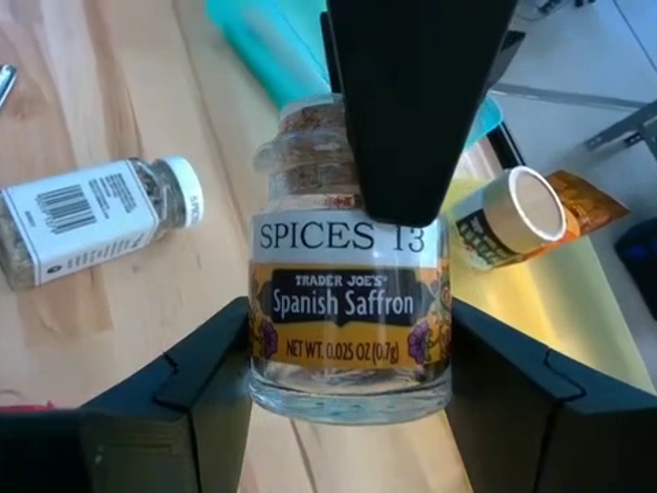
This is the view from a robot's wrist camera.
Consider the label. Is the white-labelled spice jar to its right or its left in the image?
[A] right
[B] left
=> [B] left
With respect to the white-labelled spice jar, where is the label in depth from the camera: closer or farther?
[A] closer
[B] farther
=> [A] closer
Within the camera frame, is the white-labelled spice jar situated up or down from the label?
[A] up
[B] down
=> [A] up
